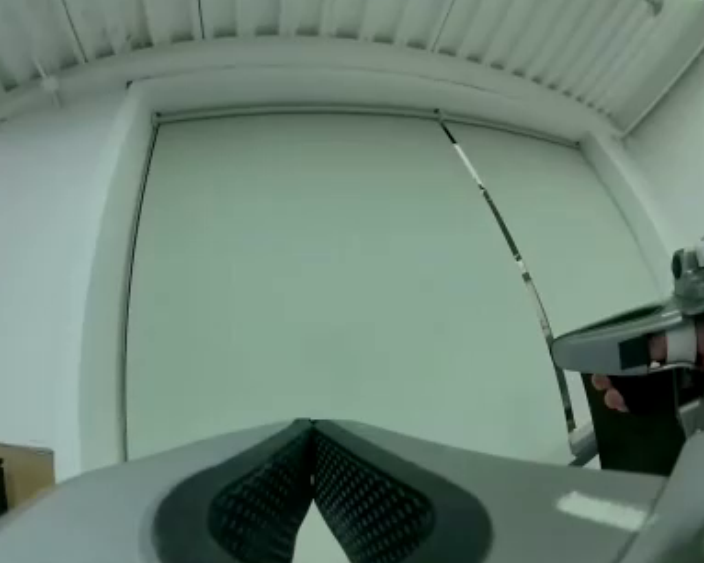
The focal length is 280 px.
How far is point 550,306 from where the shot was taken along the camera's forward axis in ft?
4.120

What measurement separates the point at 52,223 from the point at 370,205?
127.2cm

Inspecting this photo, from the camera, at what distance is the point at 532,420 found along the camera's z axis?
3.262 ft

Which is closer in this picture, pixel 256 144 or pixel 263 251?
pixel 263 251

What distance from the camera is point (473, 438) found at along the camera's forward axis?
0.907 metres

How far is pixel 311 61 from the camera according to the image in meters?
1.285

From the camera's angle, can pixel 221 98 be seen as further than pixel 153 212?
Yes

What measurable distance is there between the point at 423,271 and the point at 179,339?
95.7 cm

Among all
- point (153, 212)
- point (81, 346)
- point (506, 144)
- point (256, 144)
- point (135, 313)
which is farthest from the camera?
point (506, 144)

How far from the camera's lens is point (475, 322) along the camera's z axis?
1.104m

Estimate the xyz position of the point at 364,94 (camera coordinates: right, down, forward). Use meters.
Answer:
(0.107, -1.108, 1.495)

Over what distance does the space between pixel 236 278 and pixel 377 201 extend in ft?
2.325

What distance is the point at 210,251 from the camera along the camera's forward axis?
95.1cm

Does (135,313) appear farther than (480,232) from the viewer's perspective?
No

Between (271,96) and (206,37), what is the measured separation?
51.5 cm

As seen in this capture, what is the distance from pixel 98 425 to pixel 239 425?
420mm

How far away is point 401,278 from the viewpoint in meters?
1.099

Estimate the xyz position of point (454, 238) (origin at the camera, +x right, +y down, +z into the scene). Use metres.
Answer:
(0.474, -0.197, 1.263)

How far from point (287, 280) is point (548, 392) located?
1199mm

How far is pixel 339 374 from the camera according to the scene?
34.93 inches

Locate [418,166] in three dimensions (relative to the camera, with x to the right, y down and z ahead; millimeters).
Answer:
(358, -603, 1420)

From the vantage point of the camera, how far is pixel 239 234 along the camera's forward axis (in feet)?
3.312

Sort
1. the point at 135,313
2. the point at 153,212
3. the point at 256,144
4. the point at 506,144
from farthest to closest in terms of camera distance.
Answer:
the point at 506,144
the point at 256,144
the point at 153,212
the point at 135,313
